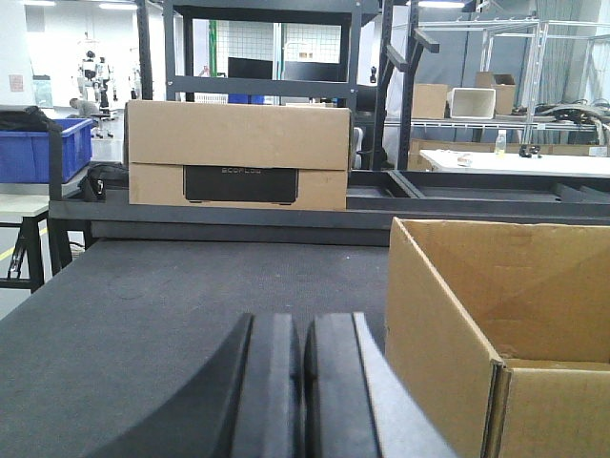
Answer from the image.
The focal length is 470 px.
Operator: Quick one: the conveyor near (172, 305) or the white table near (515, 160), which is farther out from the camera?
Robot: white table
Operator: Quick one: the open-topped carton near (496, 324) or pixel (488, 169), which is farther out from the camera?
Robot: pixel (488, 169)
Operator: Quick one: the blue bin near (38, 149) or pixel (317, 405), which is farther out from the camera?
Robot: blue bin near (38, 149)
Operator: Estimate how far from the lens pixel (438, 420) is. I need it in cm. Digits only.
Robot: 38.4
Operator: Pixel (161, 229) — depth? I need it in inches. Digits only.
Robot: 39.3
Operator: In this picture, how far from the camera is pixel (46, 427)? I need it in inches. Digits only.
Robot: 18.9
